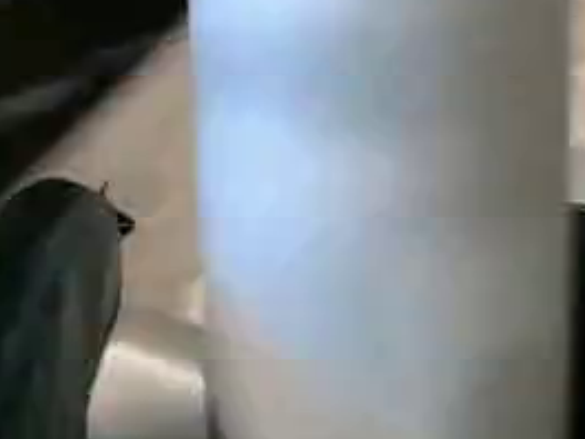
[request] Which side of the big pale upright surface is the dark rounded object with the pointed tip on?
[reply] The left side
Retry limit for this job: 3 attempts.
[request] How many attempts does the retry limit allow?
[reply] 3 attempts
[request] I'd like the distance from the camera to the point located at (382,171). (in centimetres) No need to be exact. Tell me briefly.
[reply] 7 cm or so.
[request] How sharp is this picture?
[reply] It is blurry and low in detail.
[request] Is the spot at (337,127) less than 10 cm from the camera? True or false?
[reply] True.
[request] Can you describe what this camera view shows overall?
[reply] A large, pale, smooth upright surface fills much of the view, with a bluish sheen on its left part. To its left is a dark, rounded object with a small pointed bit sticking out, against a beige background. A shiny pale object sits low in the view, and the upper left corner is very dark.
